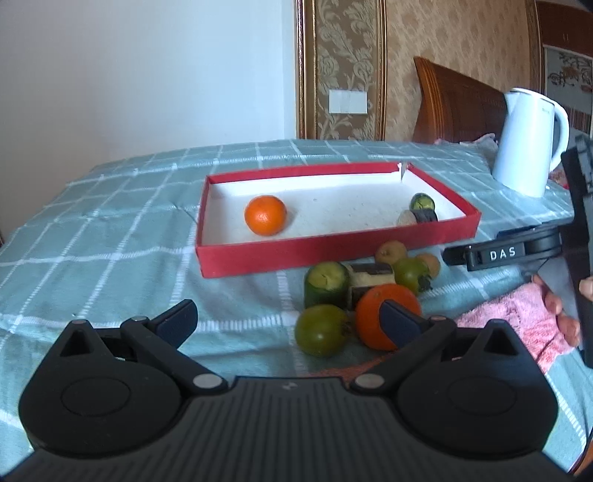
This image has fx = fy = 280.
[request] Camera distance of pixel (313, 309)? Use inches.
[reply] 6.4
[request] Camera distance of pixel (506, 192)? Use inches.
[reply] 16.9
[request] Camera distance of pixel (367, 129)? Use inches.
[reply] 39.7
[request] Camera distance of pixel (330, 371)? Use inches.
[reply] 5.8
[request] Camera distance of pixel (329, 214)? Use inches.
[reply] 13.0
